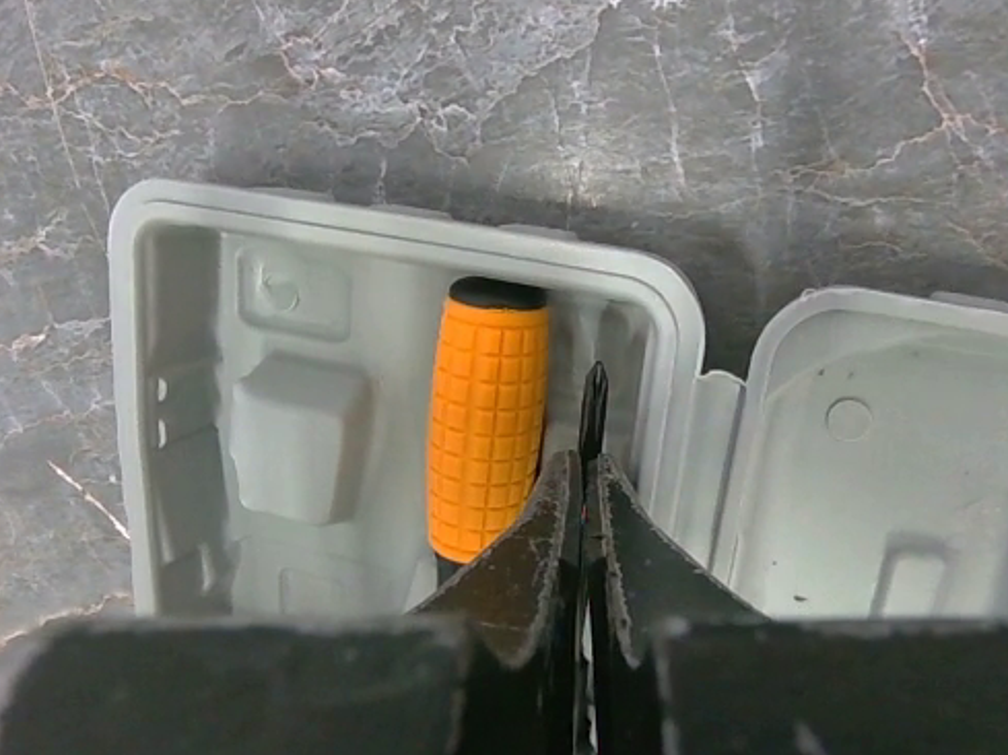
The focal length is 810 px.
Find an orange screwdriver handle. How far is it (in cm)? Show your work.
Pixel: (489, 376)
Edge pixels: (431, 417), (540, 427)
Span in the image = sqrt((540 - 431)**2 + (427 - 417)**2) = 109 px
Physical span ~ 2.1 cm
Distance = focal length * physical span / span in the image = 810 * 2.1 / 109 = 15.6 cm
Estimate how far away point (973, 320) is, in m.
0.134
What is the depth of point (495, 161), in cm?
16.1
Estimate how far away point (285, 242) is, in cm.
17.7
